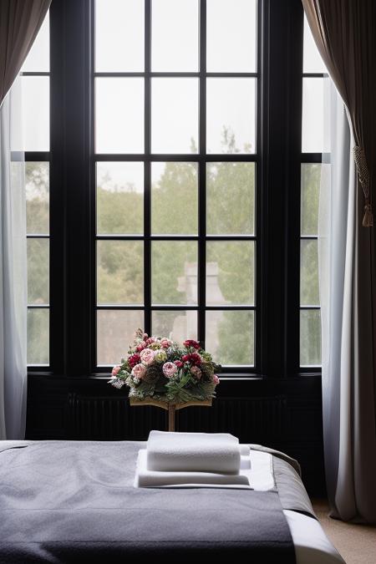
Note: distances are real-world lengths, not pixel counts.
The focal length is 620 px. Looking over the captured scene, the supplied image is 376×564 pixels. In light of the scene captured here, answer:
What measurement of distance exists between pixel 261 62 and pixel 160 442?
255 centimetres

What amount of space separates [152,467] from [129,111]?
248cm

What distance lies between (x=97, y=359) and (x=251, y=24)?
2.34 m

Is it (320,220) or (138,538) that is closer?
(138,538)

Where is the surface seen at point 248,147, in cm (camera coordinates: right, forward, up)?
(39, 395, 86)

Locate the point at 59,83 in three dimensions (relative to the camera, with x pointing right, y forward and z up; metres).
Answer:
(-0.79, 3.83, 1.23)

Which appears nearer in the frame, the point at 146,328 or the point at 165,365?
the point at 165,365

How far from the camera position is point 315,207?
12.8 feet

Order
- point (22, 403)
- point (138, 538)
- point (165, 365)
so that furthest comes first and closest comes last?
point (22, 403) > point (165, 365) > point (138, 538)

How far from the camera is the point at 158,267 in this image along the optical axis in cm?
398

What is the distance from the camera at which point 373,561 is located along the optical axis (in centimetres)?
304

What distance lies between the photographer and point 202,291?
3.97 metres

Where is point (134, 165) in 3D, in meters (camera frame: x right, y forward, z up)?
(-0.34, 3.95, 0.74)

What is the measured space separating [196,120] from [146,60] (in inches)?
19.1

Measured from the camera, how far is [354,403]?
11.7ft

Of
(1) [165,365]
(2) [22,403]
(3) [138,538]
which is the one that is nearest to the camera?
(3) [138,538]

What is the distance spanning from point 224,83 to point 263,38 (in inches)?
14.1

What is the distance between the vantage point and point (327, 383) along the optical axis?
147 inches

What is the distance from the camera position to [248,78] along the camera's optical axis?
3.94m

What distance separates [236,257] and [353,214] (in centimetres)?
79

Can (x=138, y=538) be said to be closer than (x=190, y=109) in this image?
Yes

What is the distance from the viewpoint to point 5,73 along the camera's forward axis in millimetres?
3580

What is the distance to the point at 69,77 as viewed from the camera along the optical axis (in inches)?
150
